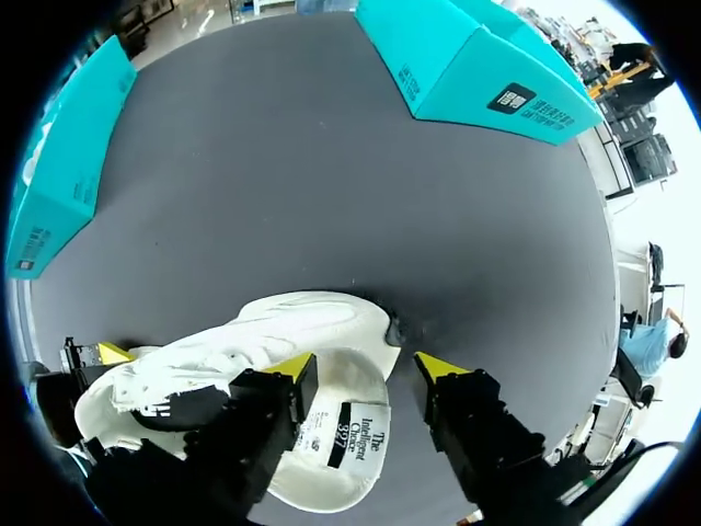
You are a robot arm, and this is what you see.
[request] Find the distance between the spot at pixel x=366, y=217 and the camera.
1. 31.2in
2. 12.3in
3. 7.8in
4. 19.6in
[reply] 3
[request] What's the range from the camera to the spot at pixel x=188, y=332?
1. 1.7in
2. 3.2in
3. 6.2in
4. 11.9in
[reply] 3
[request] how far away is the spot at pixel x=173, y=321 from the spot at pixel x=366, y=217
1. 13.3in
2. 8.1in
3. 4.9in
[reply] 2
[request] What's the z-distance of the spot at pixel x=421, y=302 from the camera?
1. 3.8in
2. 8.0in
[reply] 2
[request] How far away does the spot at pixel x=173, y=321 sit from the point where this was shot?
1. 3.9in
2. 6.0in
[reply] 2
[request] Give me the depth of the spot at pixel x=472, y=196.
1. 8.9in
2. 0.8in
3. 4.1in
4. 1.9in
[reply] 1
